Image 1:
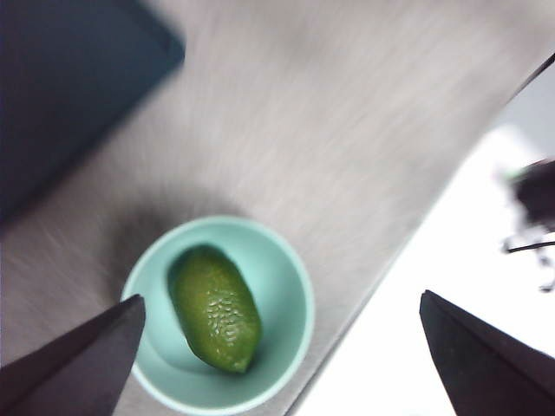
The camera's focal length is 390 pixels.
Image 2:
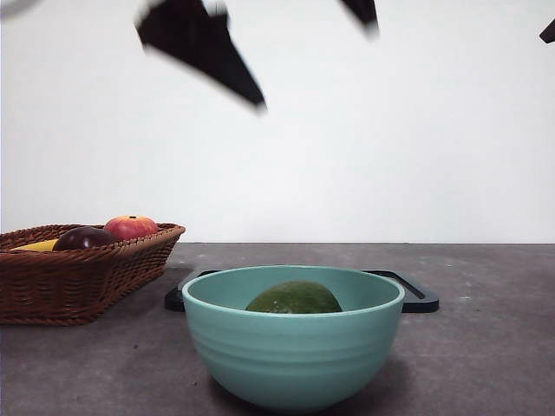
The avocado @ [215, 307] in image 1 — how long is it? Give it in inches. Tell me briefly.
The longest side of the avocado @ [215, 307] in image 1 is approximately 3.5in.

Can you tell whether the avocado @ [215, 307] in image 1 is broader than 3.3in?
No

